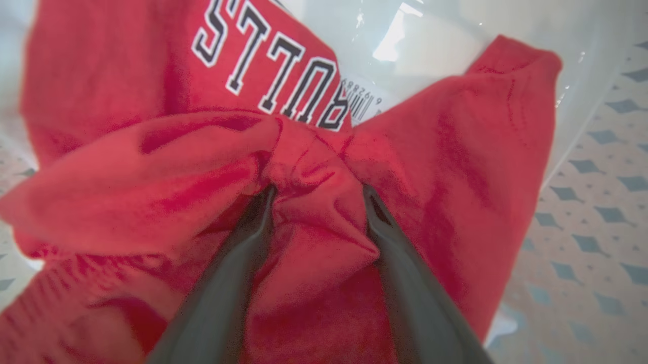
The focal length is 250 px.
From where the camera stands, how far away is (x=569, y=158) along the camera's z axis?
13.6cm

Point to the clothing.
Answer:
(455, 152)

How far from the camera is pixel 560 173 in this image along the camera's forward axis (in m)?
0.137

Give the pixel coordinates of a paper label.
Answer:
(362, 99)
